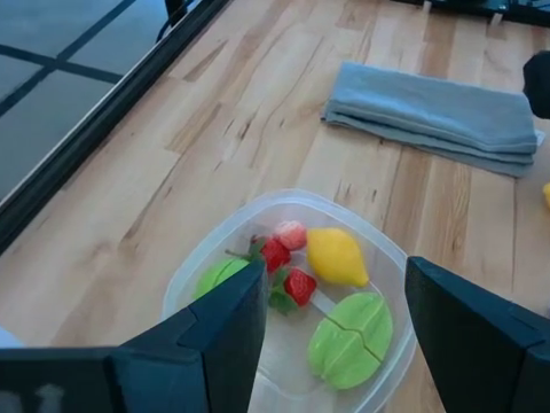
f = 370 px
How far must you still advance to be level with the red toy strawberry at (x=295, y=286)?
About 6.1 inches.

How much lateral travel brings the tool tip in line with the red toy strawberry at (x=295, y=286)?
0.6 inches left or so.

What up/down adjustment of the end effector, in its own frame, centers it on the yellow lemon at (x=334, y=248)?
Go 2.9 inches down.

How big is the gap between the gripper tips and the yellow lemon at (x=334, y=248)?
7.3 inches from the fingertips.

